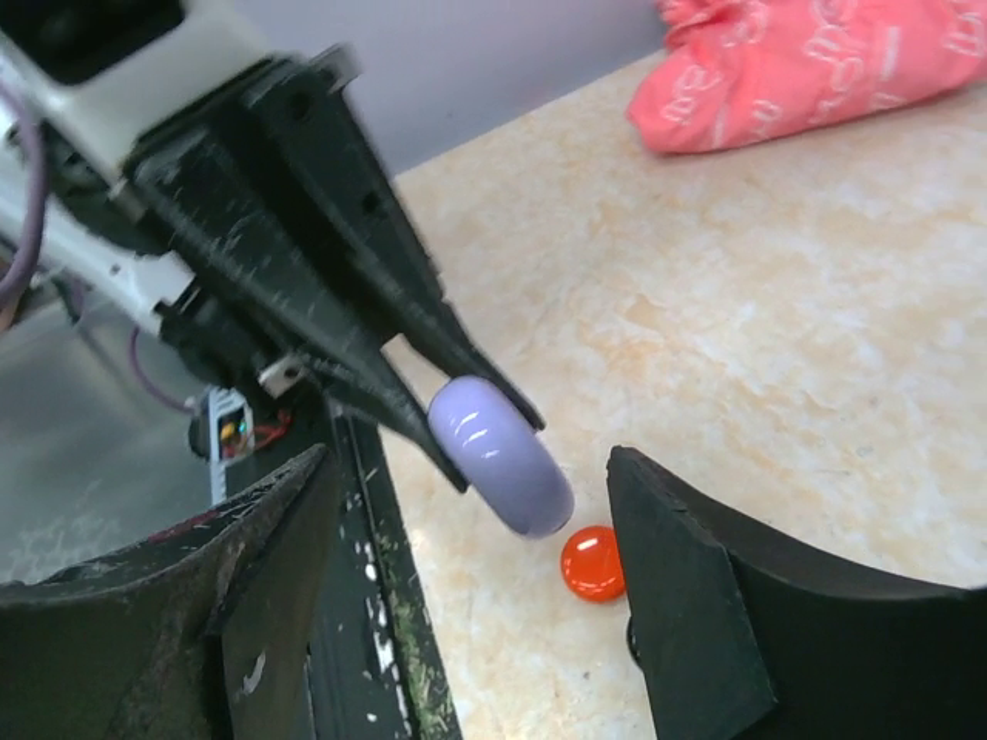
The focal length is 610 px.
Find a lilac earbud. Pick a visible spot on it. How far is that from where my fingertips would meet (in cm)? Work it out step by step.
Where the fingertips would meet: pixel (478, 457), depth ≈ 14.9 cm
Lilac earbud: pixel (478, 427), depth ≈ 14.9 cm
Ahead = object depth − fingertip depth = 14.9 − 14.9 = 0.0 cm
Right of the fingertips ≈ 0.0 cm
Down from the fingertips ≈ -0.7 cm
Distance = √(ahead² + right² + down²) = √(0.0² + 0.0² + (-0.7)²) = 0.7 cm
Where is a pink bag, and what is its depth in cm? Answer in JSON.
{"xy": [756, 70], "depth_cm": 52.3}
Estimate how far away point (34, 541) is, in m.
0.54
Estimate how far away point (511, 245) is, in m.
0.58
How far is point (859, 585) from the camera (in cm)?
6.5
